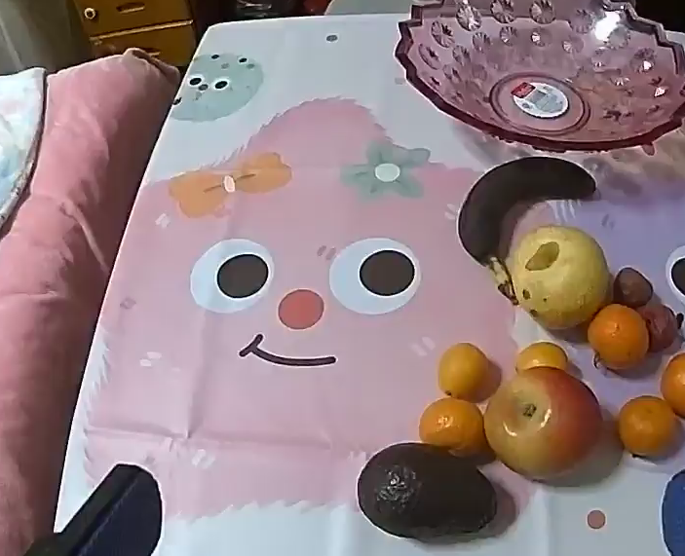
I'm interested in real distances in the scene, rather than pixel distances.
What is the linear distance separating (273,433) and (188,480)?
0.067 meters

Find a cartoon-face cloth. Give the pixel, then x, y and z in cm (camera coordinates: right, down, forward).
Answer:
(253, 324), at (-6.5, 3.4, 43.9)

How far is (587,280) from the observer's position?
14.26 inches

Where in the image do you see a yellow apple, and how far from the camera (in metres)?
(560, 276), 0.366 metres

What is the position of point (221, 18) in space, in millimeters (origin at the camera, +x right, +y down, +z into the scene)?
(-367, -758, 1629)

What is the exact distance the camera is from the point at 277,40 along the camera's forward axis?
644 millimetres

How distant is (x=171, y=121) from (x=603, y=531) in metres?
0.530

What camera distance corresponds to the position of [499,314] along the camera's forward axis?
421 millimetres

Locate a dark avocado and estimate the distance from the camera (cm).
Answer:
(426,492), 31.4 cm

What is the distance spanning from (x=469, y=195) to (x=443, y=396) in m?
0.162

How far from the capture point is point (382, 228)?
0.477m

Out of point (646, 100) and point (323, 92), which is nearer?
point (646, 100)

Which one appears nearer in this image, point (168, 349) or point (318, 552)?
point (318, 552)

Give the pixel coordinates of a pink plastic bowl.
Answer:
(546, 71)

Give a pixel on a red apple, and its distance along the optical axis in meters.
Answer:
(543, 424), 0.317 meters

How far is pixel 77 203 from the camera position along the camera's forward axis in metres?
0.729

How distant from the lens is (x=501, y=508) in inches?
13.56

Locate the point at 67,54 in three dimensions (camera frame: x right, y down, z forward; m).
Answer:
(-0.799, -0.641, 1.515)

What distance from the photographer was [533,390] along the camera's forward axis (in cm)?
32.8

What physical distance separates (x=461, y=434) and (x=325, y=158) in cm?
28.4

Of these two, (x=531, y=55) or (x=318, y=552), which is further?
(x=531, y=55)

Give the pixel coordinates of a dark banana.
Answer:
[516, 195]

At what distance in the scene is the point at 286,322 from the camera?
437 millimetres
